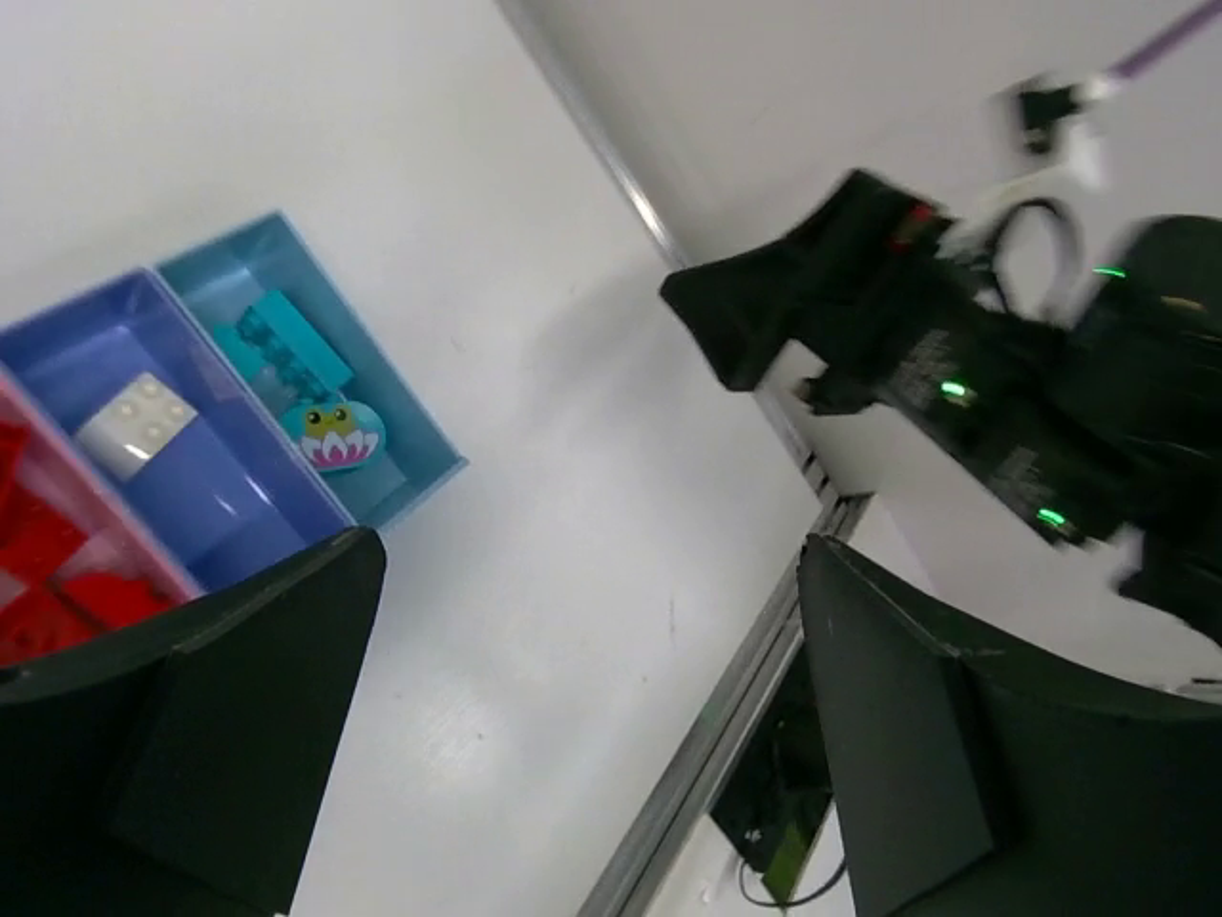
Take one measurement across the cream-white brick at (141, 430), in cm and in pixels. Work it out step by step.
Actual span: about 3.2 cm
Edge pixels: (113, 399), (159, 450)
Span in the image = sqrt((159 - 113)^2 + (450 - 399)^2) = 69 px
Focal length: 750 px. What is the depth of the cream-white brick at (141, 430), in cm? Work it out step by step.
Depth = focal length * actual span / span in the image = 750 * 3.2 / 69 = 34.8 cm
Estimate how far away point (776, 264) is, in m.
0.315
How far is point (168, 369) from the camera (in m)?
0.395
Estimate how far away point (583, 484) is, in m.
0.565
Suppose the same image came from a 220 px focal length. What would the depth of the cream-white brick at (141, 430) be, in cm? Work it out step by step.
Depth = focal length * actual span / span in the image = 220 * 3.2 / 69 = 10.2 cm
